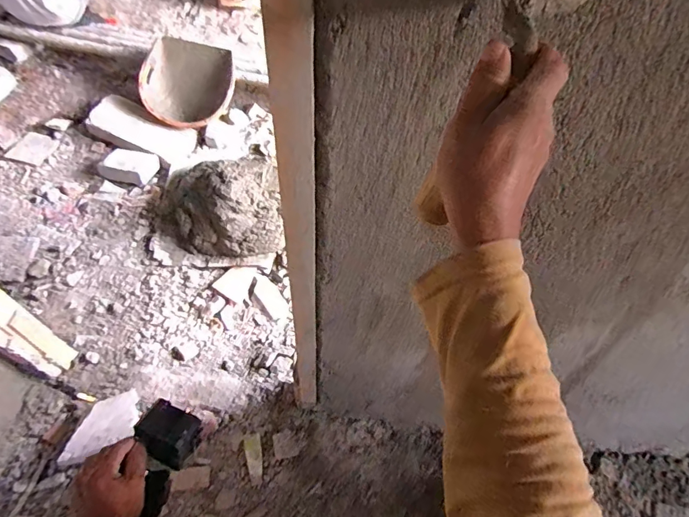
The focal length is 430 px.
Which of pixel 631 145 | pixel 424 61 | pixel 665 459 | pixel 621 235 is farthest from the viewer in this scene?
pixel 665 459

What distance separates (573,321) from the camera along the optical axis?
26.88 inches

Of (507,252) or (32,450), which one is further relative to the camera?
(32,450)

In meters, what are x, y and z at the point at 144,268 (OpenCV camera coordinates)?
(-0.762, 0.041, 1.669)

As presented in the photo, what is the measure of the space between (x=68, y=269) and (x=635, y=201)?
1782mm

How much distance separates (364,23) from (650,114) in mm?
268

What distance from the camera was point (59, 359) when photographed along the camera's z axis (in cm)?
132.9

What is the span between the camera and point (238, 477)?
50.12 inches

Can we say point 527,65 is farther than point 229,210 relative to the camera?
No

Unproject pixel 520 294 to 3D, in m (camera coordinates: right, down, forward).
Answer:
(0.110, 0.023, 0.268)

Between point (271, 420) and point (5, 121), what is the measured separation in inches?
73.00

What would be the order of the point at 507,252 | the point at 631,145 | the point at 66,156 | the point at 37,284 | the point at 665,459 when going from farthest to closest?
the point at 66,156 > the point at 37,284 > the point at 665,459 > the point at 631,145 > the point at 507,252

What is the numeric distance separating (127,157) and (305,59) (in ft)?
5.685

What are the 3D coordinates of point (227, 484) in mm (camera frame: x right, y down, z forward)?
(-344, 668, 1263)

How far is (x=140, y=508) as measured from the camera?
0.501m

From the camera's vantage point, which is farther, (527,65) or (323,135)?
(323,135)

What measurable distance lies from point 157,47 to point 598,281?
7.001 ft

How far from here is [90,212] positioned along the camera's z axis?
1792mm

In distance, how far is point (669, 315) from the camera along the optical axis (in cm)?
63.7

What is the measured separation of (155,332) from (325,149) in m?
1.289

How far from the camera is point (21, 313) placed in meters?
1.169

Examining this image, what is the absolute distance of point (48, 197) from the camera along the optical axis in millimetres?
1811

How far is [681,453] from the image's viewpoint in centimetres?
118.3
